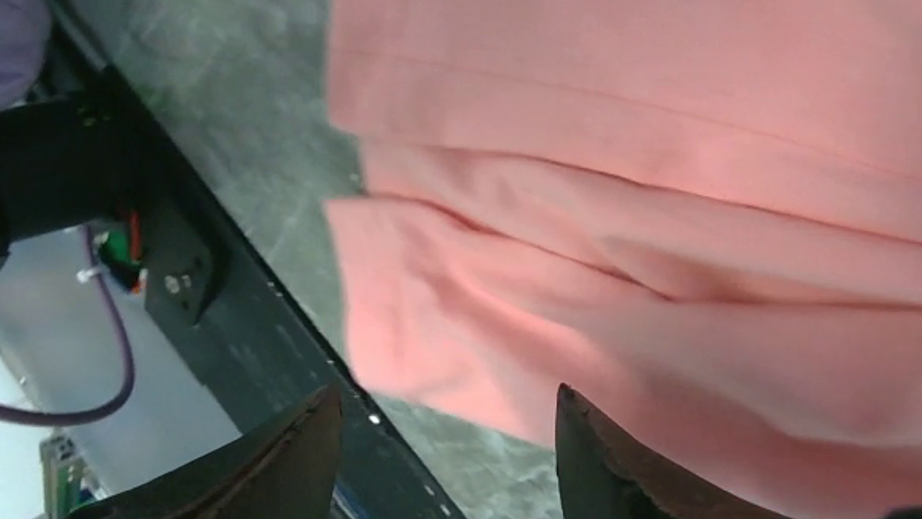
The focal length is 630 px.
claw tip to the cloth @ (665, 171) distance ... 7.9 cm
